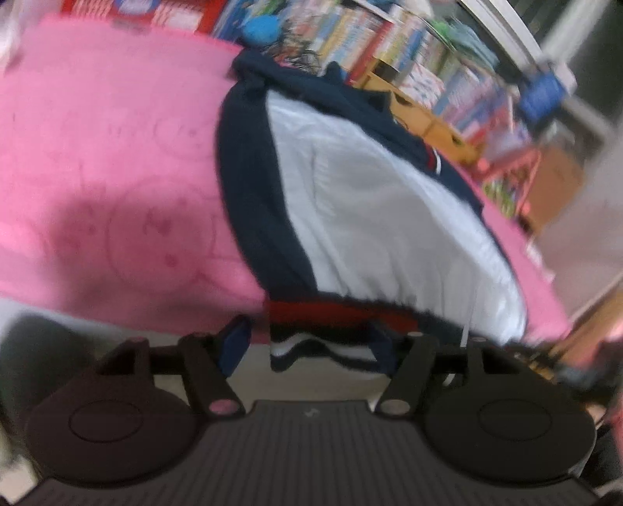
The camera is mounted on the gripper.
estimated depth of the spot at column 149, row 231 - 124 millimeters
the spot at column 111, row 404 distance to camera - 50 millimeters
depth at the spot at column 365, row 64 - 553 millimeters
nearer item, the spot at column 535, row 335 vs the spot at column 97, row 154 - the spot at column 97, row 154
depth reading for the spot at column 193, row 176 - 163 millimeters
